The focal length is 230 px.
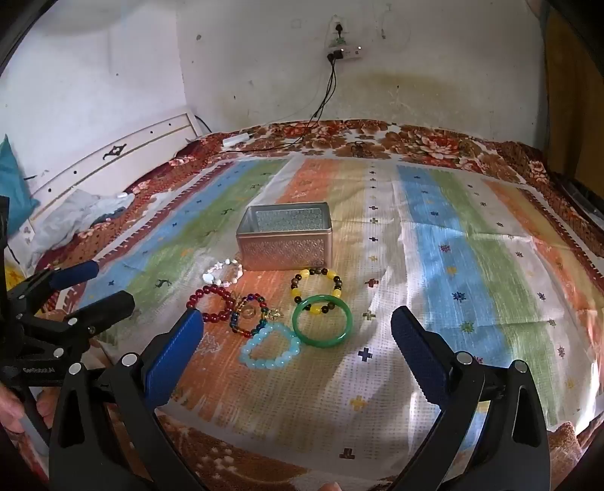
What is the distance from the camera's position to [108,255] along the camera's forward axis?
1.392 feet

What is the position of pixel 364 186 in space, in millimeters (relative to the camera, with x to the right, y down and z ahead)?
(170, -164, 590)

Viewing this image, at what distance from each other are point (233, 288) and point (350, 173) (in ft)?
1.66

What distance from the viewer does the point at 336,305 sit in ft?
0.98

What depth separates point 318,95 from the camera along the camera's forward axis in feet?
3.22

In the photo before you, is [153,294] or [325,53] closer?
[153,294]

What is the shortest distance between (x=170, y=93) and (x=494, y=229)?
1.64 m

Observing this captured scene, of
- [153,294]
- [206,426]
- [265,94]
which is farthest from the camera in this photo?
[265,94]

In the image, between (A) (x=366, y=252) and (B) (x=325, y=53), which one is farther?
(B) (x=325, y=53)

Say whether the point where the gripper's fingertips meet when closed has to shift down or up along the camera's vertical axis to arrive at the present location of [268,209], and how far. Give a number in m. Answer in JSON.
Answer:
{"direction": "up", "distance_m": 0.105}

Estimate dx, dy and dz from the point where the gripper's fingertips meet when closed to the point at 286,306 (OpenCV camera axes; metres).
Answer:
(-0.021, 0.044, 0.178)

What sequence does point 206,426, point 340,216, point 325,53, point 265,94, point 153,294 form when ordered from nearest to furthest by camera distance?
1. point 206,426
2. point 153,294
3. point 340,216
4. point 325,53
5. point 265,94

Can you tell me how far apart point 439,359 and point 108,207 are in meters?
0.94

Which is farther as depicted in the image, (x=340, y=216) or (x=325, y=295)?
(x=340, y=216)

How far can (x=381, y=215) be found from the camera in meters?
0.47

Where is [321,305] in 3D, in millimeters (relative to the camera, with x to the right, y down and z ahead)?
(27, 77, 304)

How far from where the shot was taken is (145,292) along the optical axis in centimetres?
33.2

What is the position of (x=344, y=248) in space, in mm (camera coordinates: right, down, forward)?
(75, 1, 396)

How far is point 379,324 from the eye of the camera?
26.0cm

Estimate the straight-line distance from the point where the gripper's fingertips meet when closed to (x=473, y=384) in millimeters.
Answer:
97

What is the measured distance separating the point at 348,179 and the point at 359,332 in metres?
0.48

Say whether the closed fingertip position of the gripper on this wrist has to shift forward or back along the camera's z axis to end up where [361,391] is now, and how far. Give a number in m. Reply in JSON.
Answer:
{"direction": "forward", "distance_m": 0.063}

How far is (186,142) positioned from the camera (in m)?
1.16

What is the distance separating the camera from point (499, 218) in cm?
42.8

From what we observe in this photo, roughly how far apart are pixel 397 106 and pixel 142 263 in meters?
1.18

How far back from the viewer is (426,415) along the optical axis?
0.509ft

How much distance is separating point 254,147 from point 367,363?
40.32 inches
